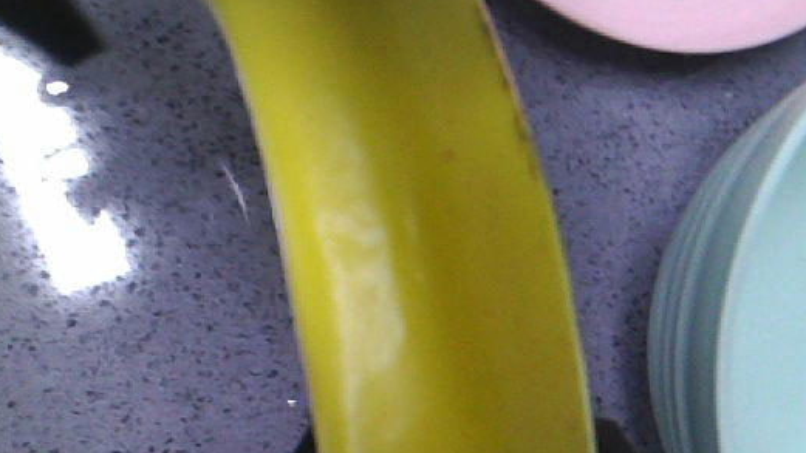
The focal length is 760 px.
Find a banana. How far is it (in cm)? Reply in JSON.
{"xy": [427, 269], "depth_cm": 7.6}
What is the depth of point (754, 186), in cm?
17.9
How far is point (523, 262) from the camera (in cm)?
7.9
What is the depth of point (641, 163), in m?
0.275
